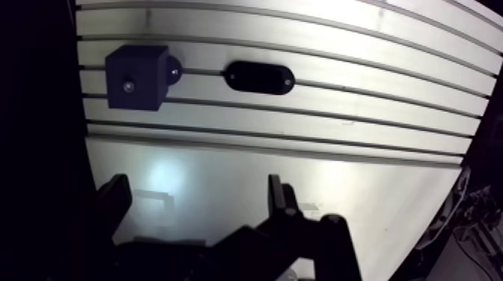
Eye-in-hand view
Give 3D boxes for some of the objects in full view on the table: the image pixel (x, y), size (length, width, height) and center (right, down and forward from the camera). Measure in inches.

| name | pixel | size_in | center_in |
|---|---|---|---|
| dark purple box | [136, 75] | [3.2, 3.1, 3.0] | [-6.1, -3.7, 14.8] |
| black oval plate | [245, 76] | [4.0, 1.7, 0.6] | [0.5, -3.7, 16.5] |

